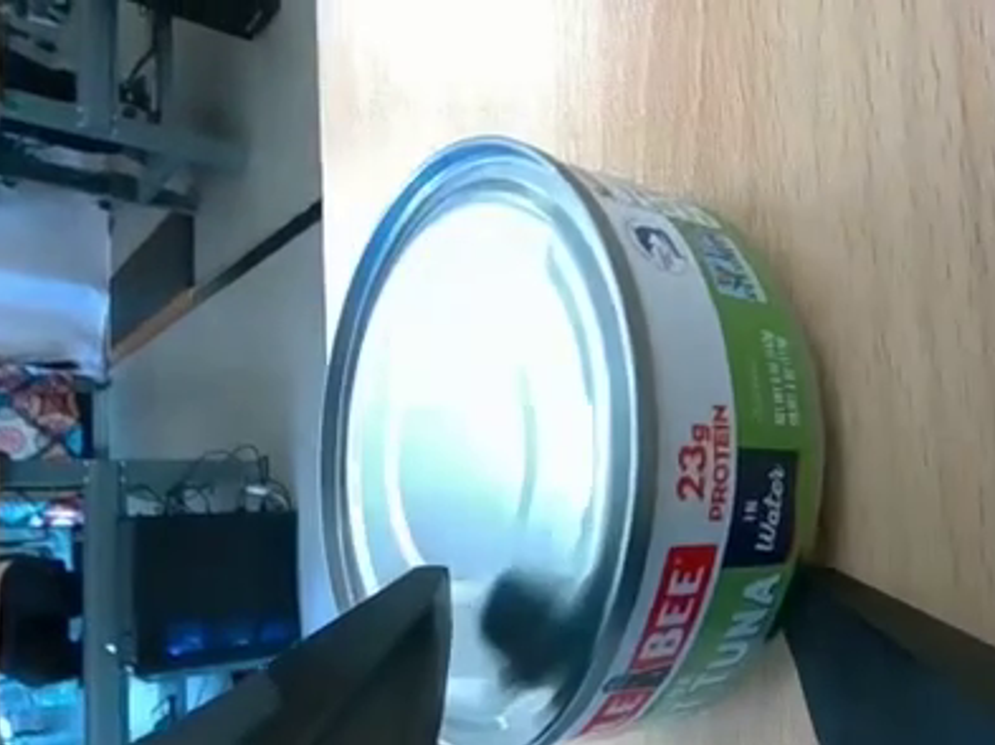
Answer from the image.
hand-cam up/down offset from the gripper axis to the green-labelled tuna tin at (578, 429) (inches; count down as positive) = -1.1
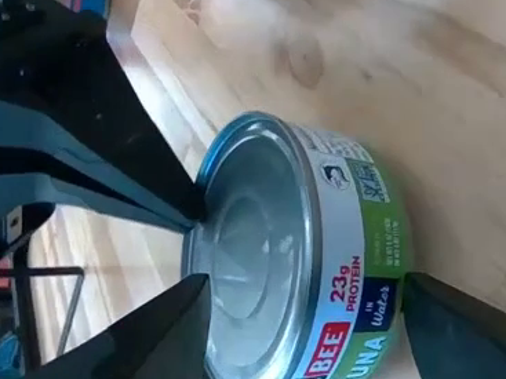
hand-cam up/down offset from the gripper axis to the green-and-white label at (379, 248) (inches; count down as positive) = -0.4
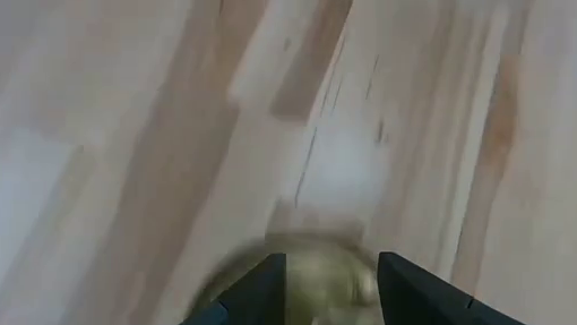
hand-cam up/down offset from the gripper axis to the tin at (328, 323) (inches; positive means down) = 1.8
